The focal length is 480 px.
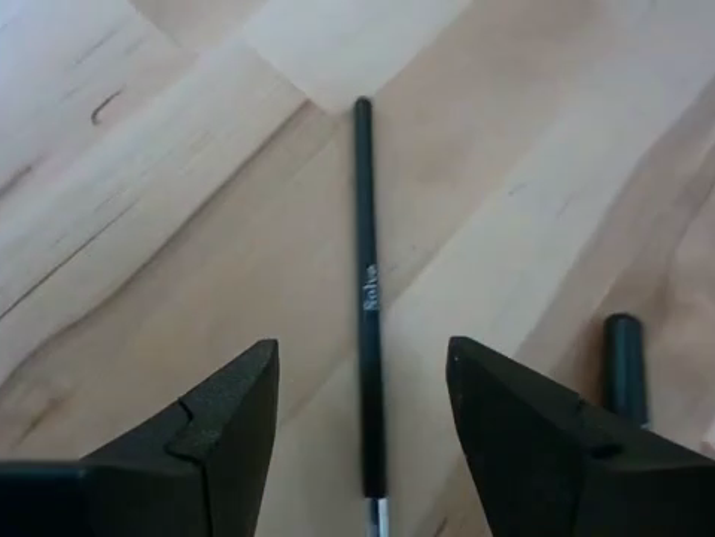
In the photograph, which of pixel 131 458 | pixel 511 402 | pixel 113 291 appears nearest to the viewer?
pixel 131 458

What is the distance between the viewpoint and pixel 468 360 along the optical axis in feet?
0.31

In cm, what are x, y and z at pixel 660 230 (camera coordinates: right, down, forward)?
(8.8, -1.1, 14.7)

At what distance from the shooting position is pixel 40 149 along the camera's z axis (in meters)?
0.12

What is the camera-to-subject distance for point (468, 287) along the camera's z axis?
131mm

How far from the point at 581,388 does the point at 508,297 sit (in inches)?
1.19

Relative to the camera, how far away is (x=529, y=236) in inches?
5.44

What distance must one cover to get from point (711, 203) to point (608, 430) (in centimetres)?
11.9

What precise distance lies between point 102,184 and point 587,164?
136 mm

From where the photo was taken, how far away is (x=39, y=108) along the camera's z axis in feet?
0.39

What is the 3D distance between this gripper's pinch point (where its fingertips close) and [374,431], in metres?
0.02

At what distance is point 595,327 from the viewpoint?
0.444 feet

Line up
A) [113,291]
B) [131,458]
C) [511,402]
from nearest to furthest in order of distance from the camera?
[131,458]
[511,402]
[113,291]

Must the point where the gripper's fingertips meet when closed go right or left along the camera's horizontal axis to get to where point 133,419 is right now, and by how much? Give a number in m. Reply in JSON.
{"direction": "left", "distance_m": 0.054}

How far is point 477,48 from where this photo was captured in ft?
0.49

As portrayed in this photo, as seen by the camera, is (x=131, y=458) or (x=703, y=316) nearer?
(x=131, y=458)

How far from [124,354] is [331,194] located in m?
0.07

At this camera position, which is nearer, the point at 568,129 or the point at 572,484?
the point at 572,484

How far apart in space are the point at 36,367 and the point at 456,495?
10.4 centimetres

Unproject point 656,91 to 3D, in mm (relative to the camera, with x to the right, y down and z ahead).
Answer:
(93, -56, 159)

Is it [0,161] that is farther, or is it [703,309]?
[703,309]

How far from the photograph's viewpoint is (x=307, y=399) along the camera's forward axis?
11.7 centimetres

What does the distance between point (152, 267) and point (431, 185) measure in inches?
3.04

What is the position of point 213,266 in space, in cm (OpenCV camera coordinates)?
(-3.7, -0.1, 12.0)

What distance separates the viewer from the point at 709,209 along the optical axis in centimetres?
15.2

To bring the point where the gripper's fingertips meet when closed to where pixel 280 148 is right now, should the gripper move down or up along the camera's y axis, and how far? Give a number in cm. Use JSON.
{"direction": "up", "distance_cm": 5.3}

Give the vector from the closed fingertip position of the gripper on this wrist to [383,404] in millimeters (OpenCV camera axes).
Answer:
(4, 13, 9)
